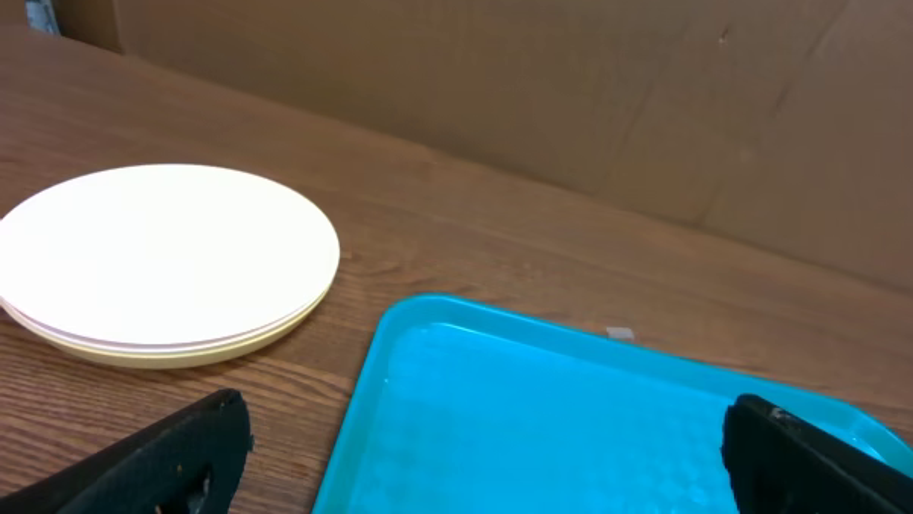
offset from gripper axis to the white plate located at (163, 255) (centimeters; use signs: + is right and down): [-21.2, 7.6]
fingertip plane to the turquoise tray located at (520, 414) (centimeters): 15.8
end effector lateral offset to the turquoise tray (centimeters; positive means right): 2.1
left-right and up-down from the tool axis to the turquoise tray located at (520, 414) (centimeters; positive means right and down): [2.1, 15.9]
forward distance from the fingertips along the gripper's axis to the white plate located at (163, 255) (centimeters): 21.2
